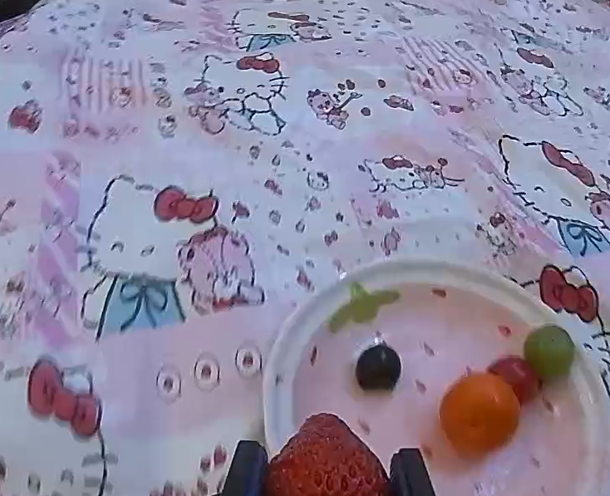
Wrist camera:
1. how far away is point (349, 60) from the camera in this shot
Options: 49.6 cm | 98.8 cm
49.6 cm
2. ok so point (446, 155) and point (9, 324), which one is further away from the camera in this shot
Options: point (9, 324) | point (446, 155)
point (446, 155)
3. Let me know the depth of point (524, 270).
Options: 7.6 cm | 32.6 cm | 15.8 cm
32.6 cm
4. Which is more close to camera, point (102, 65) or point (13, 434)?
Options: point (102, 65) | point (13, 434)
point (13, 434)
